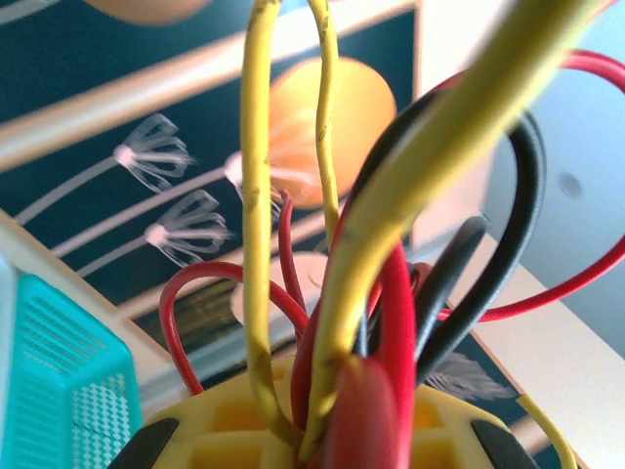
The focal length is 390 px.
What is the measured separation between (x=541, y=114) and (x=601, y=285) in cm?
35.1

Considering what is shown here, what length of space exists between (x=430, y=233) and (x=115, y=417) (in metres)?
0.742

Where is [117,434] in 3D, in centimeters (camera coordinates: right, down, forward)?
(-28.9, 29.6, 57.3)

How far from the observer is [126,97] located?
45.4 cm

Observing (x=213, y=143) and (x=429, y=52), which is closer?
(x=213, y=143)

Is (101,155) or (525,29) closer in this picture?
(525,29)

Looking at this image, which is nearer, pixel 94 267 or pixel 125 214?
pixel 125 214

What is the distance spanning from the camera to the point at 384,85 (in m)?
0.598

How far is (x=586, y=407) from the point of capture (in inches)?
28.10

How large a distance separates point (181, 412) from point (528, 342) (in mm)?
893

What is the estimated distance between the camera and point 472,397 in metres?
0.756

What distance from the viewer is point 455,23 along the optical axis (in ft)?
1.896

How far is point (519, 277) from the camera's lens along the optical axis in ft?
2.940

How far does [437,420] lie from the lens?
6.4cm

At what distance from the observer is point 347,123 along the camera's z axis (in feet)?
2.025

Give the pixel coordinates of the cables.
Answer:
[390,293]

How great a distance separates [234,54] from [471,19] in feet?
1.223

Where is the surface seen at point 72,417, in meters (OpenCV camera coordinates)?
(-0.365, 0.278, 0.587)
